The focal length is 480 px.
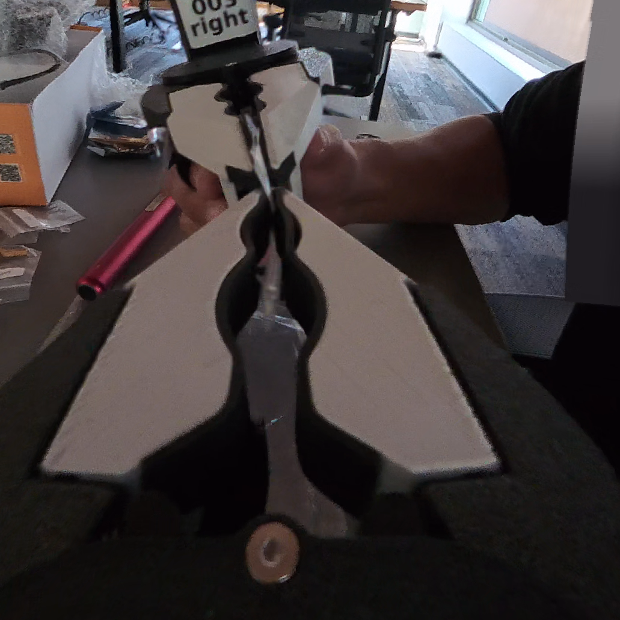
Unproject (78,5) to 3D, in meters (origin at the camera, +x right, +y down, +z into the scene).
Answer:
(-0.279, -0.366, 0.510)

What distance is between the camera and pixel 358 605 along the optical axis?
0.173 feet

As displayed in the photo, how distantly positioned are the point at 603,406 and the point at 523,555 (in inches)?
12.06

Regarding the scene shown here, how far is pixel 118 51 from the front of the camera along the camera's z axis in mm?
2351

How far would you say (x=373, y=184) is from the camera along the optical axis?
397 mm

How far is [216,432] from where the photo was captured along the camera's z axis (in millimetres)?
71

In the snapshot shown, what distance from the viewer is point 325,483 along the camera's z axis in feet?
0.269

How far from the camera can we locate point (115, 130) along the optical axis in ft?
1.558

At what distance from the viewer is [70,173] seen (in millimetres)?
432

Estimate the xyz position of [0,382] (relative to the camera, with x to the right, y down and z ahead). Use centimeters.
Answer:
(-16.6, 3.6, 25.5)

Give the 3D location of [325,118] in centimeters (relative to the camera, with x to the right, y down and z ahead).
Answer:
(1.7, -27.4, 64.6)

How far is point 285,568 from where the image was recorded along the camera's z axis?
0.185ft

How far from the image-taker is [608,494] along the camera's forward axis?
68 mm
